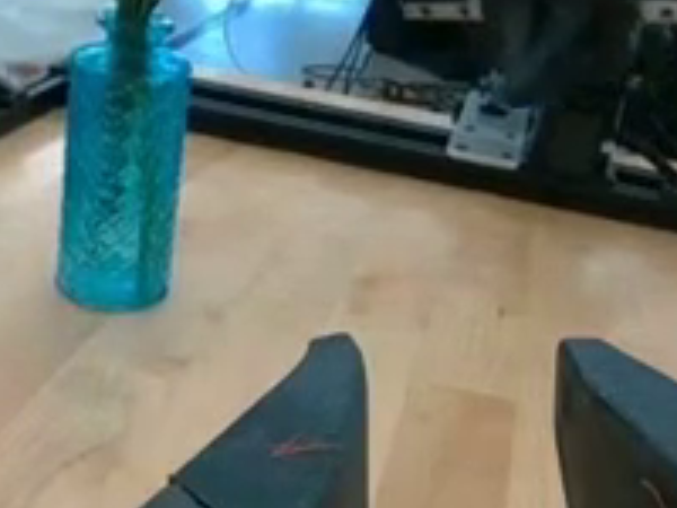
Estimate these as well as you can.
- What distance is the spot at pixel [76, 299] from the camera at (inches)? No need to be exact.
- 21 in.
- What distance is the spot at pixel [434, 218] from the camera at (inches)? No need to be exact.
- 28 in.
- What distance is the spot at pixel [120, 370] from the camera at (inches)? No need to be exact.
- 19 in.
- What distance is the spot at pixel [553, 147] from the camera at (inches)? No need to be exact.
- 30 in.
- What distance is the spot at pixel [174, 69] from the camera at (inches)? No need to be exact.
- 19 in.
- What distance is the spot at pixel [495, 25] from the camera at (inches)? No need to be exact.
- 21 in.
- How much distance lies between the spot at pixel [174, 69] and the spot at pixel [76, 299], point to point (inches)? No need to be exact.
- 5 in.
